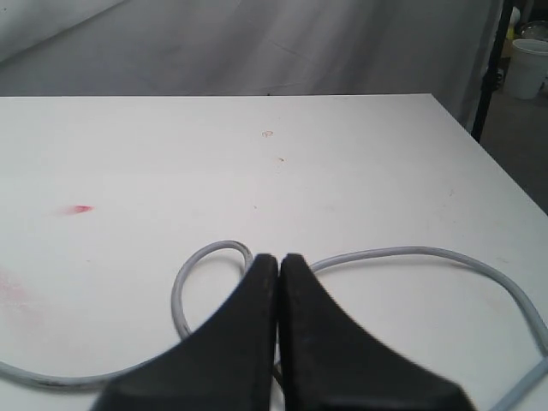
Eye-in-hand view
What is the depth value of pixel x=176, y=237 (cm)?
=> approx. 39.3 centimetres
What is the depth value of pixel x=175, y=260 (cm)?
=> approx. 36.8 centimetres
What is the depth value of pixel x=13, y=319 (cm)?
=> approx. 31.3 centimetres
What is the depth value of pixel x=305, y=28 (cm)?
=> approx. 90.6 centimetres
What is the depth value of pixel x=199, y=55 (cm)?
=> approx. 91.5 centimetres
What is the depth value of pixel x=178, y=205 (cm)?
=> approx. 43.3 centimetres
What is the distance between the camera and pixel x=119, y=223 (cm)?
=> approx. 40.7 centimetres
